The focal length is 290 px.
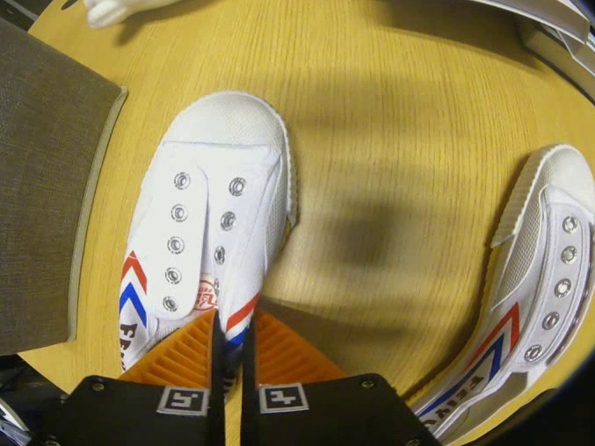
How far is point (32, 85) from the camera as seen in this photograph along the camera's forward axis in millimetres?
100

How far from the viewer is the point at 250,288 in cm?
12.7

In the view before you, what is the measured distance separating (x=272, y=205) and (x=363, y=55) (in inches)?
5.82

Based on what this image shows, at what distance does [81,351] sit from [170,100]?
279 millimetres

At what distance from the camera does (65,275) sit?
17.9cm

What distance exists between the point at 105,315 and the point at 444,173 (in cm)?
27.8

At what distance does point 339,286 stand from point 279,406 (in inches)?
4.28

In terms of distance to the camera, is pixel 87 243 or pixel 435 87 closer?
pixel 435 87

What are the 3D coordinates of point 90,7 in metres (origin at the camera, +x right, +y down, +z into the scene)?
(-0.188, -0.246, 0.147)

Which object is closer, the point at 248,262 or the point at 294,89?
the point at 248,262

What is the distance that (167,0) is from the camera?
15.7cm

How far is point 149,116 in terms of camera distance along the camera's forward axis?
19.0 centimetres

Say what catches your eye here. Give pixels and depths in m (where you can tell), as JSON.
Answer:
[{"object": "white canvas shoe", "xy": [212, 204]}, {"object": "wooden table", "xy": [366, 72], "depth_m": 0.171}]

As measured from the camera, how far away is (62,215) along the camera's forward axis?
6.52 inches

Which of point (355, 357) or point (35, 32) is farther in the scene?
point (35, 32)

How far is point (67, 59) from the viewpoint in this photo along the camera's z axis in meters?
0.119

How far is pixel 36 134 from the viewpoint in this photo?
12.0cm

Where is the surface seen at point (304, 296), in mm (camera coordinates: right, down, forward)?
(6, 51, 172)
